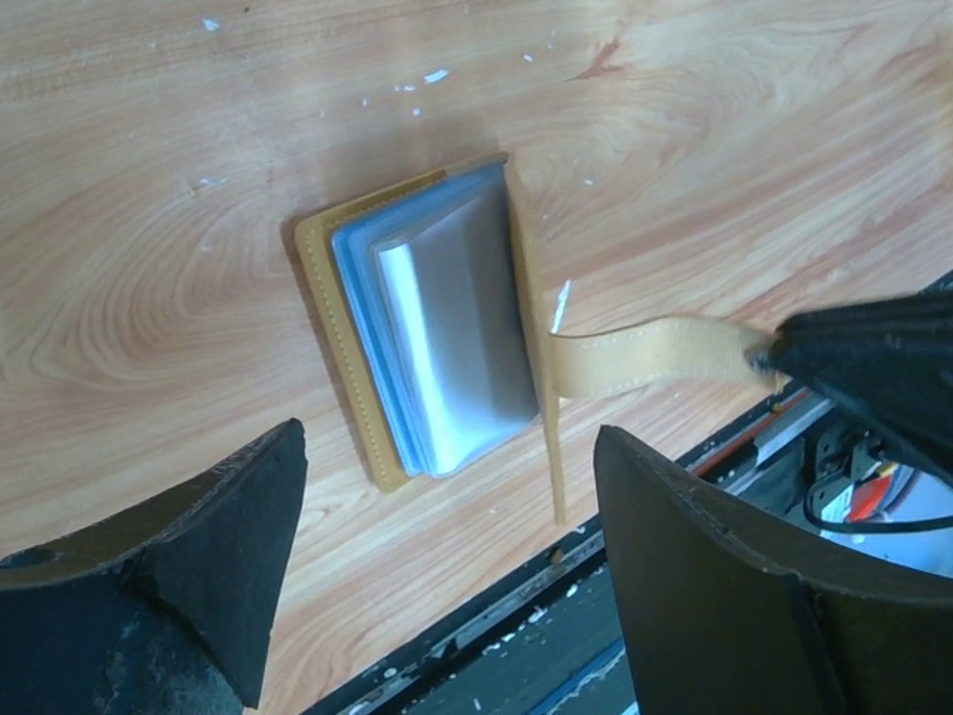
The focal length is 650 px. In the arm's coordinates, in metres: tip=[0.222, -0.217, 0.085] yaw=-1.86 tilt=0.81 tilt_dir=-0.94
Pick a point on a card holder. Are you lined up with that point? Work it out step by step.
Card holder: at (371, 249)
Where the gripper would land if lowered vertically: (321, 359)
Gap right in the image ≈ 0.011 m
Gap up in the image ≈ 0.037 m
Image right, in the arm's axes = (cos(yaw), sin(yaw)) = (cos(-1.86), sin(-1.86)) = (-0.285, -0.958)
Image up, in the arm's axes = (-sin(yaw), cos(yaw)) = (0.958, -0.285)
Move = gap right × image right + gap up × image up = 0.011 × (-0.285, -0.958) + 0.037 × (0.958, -0.285) = (0.032, -0.021) m
Target = tip + move = (0.222, -0.217) + (0.032, -0.021) = (0.254, -0.238) m
Length of the move = √(0.032² + (-0.021)²) = 0.038 m
Lined up (within 0.02 m)? 0.038 ≥ 0.02, so no
